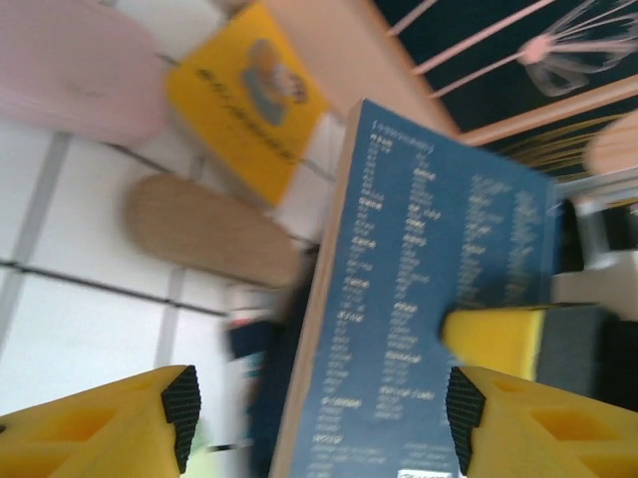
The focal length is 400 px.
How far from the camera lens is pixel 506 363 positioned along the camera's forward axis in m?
0.16

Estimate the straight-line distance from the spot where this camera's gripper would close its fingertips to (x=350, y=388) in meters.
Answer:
0.07

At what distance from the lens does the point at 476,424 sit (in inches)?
3.13

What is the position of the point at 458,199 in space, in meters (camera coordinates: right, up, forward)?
(0.067, 0.020, 0.188)

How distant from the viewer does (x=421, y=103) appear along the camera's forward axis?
567 mm

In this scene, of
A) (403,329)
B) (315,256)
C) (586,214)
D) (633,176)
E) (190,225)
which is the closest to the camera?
(403,329)

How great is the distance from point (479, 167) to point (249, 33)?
314 millimetres

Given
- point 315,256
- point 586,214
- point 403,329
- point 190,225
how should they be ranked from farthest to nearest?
point 315,256, point 190,225, point 586,214, point 403,329

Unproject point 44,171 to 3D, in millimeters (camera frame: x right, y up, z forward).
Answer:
(-166, 42, 238)

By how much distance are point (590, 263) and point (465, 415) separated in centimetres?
16.4

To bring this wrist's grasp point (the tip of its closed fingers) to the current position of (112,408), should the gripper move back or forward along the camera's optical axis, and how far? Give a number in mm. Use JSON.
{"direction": "back", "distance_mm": 24}

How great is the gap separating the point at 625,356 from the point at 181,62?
35.6 centimetres

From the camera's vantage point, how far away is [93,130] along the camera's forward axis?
0.821 feet

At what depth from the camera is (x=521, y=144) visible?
0.65 metres

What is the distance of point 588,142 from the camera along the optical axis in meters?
0.64

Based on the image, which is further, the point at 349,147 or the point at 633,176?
the point at 633,176

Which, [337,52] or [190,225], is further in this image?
[337,52]

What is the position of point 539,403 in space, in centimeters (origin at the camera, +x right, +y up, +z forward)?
(4.1, -3.0, 7.1)

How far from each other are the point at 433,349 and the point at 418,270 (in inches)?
1.38

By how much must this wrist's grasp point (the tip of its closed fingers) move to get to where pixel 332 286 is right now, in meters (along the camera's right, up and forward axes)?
(0.005, 0.016, 0.063)

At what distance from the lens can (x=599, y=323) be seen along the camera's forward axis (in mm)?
178

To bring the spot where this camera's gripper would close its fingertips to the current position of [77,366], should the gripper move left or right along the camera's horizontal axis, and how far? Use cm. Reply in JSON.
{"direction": "left", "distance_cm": 14.4}

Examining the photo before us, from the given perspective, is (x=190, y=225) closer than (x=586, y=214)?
No

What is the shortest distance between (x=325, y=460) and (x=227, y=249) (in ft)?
0.62

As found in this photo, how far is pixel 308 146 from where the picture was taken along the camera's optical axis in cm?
47.8

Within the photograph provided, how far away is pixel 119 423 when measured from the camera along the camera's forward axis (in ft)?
0.21

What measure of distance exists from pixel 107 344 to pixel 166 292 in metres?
0.05
